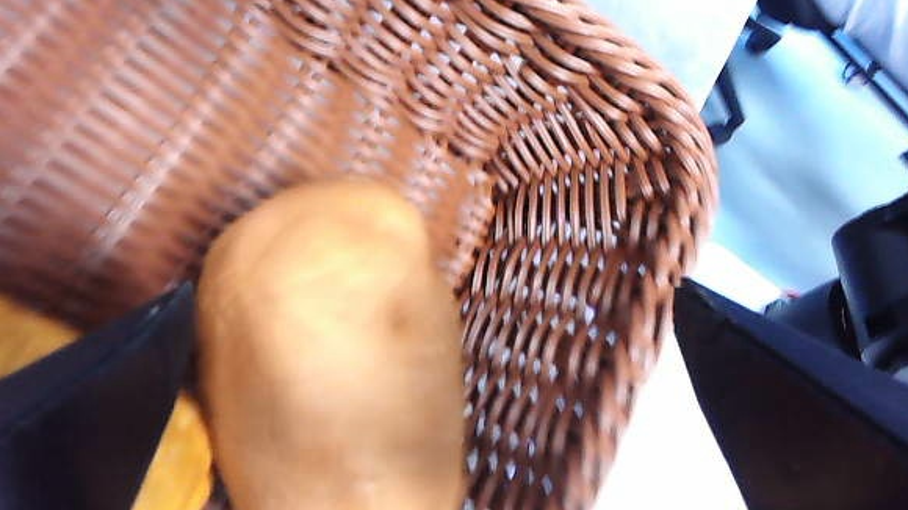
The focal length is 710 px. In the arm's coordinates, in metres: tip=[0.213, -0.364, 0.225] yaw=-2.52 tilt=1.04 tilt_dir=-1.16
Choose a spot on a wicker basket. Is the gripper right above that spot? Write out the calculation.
Wicker basket: pixel (127, 89)
Spot straight below the gripper: (357, 401)
Error right in the picture: about -0.074 m
Error up in the picture: about 0.084 m
Picture right, in the arm's axes = (cos(yaw), sin(yaw)) = (cos(-2.52), sin(-2.52)) = (-0.813, -0.582)
Picture up, in the arm's axes = (-sin(yaw), cos(yaw)) = (0.582, -0.813)
Move = error right * picture right + error up * picture up = -0.074 * (-0.813, -0.582) + 0.084 * (0.582, -0.813) = (0.109, -0.025) m
New position = tip + move = (0.213, -0.364) + (0.109, -0.025) = (0.322, -0.389) m
Distance to move = sqrt(0.109^2 + (-0.025)^2) = 0.112 m
Lined up (within 0.02 m)? 0.112 >= 0.02, so no
